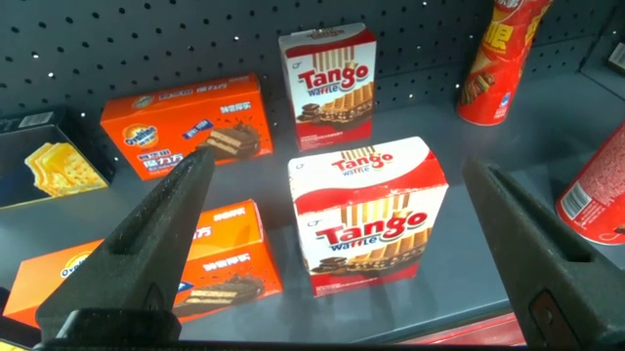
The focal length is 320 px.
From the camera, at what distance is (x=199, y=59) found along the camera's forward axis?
1.196 ft

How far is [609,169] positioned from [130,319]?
0.35m

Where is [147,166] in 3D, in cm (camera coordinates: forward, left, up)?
(39.8, 20.5, 1.8)

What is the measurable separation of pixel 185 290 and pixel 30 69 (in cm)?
28.8

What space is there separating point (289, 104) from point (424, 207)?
24.3 cm

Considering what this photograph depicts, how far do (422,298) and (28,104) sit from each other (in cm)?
46.0

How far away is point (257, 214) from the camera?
0.798 ft

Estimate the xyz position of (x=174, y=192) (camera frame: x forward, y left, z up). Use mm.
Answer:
(99, 43, -4)

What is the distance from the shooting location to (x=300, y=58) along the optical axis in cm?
33.1

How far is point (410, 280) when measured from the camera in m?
0.30

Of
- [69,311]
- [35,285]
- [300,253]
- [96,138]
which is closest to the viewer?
[69,311]

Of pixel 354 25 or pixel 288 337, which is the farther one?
pixel 354 25

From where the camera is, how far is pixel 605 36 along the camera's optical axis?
477 mm

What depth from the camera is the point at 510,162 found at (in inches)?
15.49

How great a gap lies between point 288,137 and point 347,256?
0.792 feet

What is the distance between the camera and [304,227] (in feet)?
0.67

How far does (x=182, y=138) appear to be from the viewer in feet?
1.25

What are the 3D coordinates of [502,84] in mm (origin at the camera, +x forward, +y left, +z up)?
(384, -226, 115)

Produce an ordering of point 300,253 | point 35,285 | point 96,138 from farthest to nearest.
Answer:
point 96,138 → point 300,253 → point 35,285

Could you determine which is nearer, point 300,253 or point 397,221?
point 397,221

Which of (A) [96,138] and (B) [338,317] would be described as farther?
(A) [96,138]

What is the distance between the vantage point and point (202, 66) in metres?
0.37
